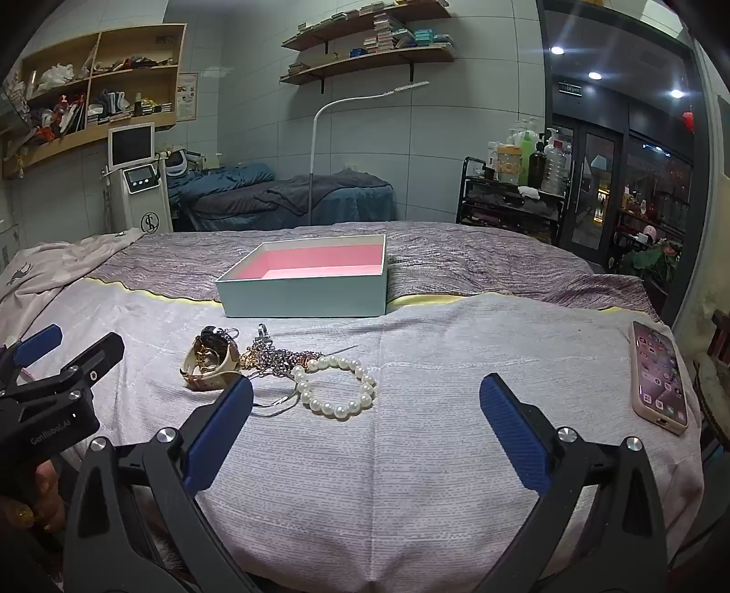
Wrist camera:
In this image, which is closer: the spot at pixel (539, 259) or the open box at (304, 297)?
The open box at (304, 297)
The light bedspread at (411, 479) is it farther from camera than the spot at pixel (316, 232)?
No
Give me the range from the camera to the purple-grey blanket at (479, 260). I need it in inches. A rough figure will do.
About 18 inches
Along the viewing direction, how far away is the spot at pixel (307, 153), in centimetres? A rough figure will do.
About 188 centimetres
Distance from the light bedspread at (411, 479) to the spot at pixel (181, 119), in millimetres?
About 3399 millimetres
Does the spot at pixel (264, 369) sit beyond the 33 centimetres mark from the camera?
No
